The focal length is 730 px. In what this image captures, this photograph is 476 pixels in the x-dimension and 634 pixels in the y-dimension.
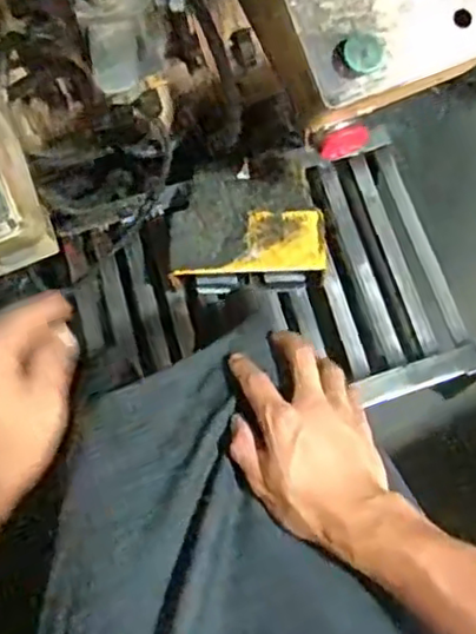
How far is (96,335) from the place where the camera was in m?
1.23

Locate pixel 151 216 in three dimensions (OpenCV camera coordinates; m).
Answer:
(-0.143, -0.171, 1.234)

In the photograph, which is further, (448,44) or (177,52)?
(177,52)

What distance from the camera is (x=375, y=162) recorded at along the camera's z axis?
120.4 cm

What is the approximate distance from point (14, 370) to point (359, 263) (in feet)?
2.56

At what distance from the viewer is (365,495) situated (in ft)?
1.80

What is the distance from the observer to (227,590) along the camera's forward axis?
58.7 cm

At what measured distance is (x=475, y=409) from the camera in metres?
1.25

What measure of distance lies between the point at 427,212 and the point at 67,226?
0.80 metres

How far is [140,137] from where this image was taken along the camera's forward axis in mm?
1210

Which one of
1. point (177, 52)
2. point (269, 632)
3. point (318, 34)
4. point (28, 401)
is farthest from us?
point (177, 52)

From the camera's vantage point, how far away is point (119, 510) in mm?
628

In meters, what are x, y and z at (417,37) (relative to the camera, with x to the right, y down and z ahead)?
(0.188, -0.293, 0.719)

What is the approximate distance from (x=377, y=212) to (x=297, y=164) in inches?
6.28

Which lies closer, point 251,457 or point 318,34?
point 251,457

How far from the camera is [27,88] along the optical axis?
3.825ft

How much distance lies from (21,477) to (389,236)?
0.83 meters

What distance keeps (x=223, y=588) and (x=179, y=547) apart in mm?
44

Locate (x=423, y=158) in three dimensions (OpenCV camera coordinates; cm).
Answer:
(41.9, -35.6, 159.2)

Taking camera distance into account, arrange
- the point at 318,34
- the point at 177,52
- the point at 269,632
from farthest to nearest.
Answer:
the point at 177,52
the point at 318,34
the point at 269,632

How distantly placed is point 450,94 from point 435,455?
77.3 cm

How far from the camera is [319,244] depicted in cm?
106.7
